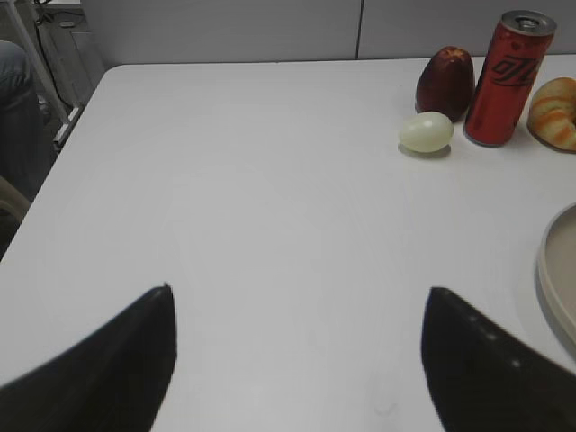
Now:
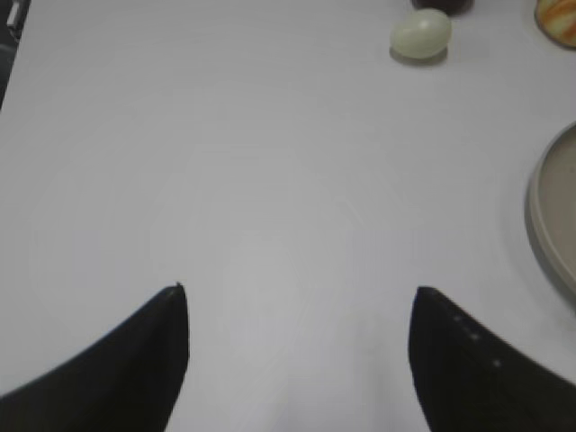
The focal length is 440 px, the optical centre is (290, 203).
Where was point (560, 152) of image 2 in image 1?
[562, 229]
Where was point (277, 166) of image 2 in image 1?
[296, 232]
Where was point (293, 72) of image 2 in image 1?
[313, 159]
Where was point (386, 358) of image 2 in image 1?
[402, 415]
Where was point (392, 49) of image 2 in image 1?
[401, 144]
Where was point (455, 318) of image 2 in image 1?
on the gripper
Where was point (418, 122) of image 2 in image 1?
[427, 202]
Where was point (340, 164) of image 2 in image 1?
[354, 232]
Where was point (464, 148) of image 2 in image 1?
[471, 225]
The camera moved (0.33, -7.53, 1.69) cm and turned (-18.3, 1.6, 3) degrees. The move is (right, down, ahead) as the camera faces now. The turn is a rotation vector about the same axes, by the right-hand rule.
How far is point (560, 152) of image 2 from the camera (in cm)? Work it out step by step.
Same point in image 1: (562, 229)
Lens distortion: small
With the camera's turn undone = (562, 229) rotated by (18.3, -1.6, -3) degrees = (552, 72)
Shift in y = 72 - 152 = -80 px
Pixels from centre = 72 - 203 = -131 px
Depth = (focal length × move down - pixels from centre × move ahead) / shift = (440 × (-7.53) - (-131) × 1.69) / (-80) = (-3313.2 - (-221.39)) / (-80) = -3091.81 / (-80) = 38.6 cm
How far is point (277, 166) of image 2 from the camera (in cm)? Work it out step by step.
Same point in image 1: (296, 232)
Lens distortion: small
With the camera's turn undone = (296, 232) rotated by (18.3, -1.6, -3) degrees = (281, 89)
Shift in y = 89 - 166 = -77 px
Pixels from centre = 89 - 203 = -114 px
Depth = (focal length × move down - pixels from centre × move ahead) / shift = (440 × (-7.53) - (-114) × 1.69) / (-77) = (-3313.2 - (-192.66)) / (-77) = -3120.54 / (-77) = 40.5 cm
